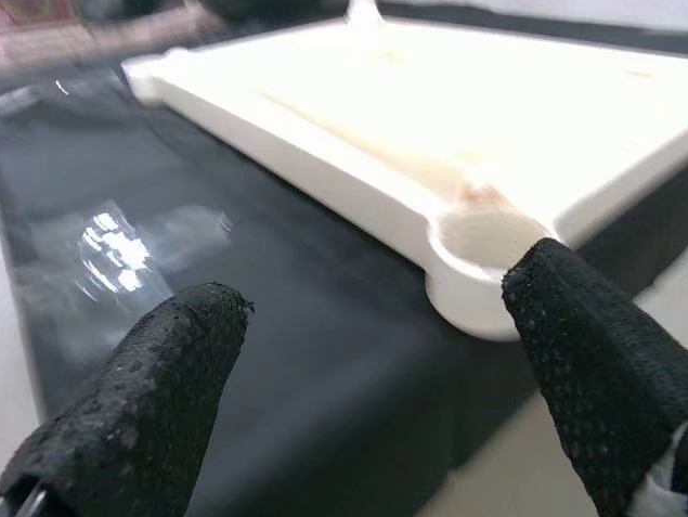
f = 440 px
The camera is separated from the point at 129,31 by 1.026 m.
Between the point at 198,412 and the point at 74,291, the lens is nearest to the point at 198,412.
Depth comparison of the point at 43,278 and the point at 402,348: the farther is the point at 43,278.
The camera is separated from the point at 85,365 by 0.197 m.
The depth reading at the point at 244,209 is 0.307 m.
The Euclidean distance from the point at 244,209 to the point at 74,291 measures 0.116 m.
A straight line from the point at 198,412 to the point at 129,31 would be 1.206 m long.
